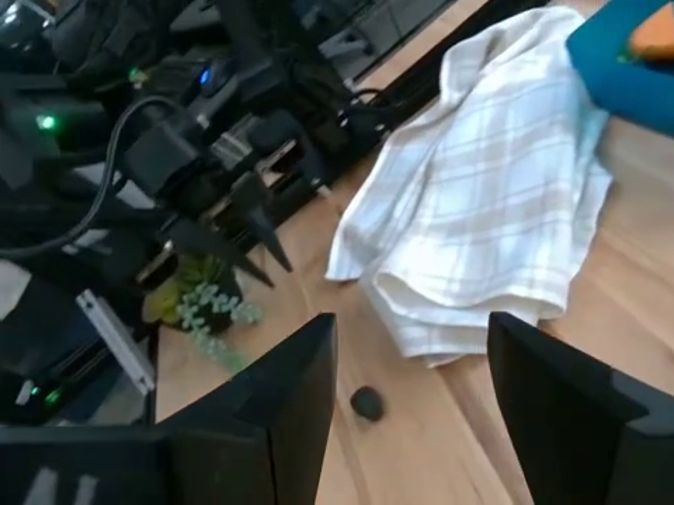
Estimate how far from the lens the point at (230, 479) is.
1.9 in
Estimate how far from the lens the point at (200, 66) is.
40.6 in
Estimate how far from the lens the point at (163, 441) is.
1.4 in
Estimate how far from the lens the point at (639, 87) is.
12.5 in
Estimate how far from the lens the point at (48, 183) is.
13.2 in
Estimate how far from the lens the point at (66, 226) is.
21.9 in
